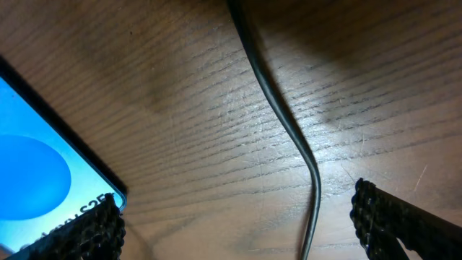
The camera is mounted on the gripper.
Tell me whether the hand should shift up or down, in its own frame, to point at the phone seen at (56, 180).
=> down
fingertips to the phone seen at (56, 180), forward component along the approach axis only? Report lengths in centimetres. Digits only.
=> 5.7
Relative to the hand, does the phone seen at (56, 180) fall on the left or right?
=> left
